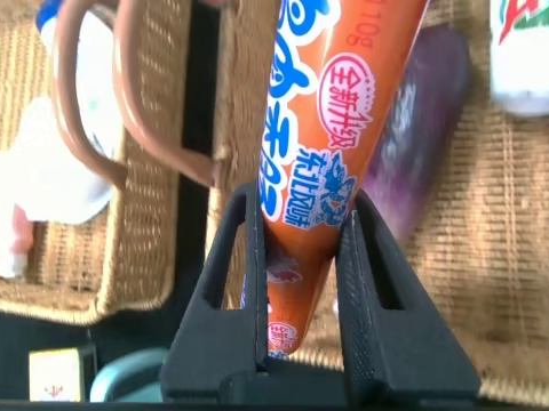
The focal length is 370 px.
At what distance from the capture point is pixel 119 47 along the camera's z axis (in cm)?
16.8

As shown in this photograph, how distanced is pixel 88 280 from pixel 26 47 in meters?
0.244

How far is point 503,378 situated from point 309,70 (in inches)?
6.13

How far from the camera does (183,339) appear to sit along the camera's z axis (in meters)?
0.079

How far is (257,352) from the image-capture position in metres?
0.077

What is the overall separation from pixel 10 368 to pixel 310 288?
1.235ft

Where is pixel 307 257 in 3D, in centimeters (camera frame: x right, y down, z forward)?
(1.0, 1.6, 11.2)

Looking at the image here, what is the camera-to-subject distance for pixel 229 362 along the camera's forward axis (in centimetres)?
7.4

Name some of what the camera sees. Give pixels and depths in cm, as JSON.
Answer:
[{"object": "orange sausage stick", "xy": [334, 136], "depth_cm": 8.7}]

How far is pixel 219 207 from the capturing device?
206 millimetres

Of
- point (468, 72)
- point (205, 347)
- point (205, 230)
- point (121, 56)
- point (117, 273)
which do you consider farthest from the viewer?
point (205, 230)

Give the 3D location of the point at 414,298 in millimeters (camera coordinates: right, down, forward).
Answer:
(33, 22, 87)

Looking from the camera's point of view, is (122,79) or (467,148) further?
(467,148)

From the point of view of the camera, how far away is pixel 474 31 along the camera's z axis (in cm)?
22.7

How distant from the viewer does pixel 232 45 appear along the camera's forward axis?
0.218 metres

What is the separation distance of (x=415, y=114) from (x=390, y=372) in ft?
0.518

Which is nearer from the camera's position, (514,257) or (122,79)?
(122,79)

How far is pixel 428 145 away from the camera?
197 mm
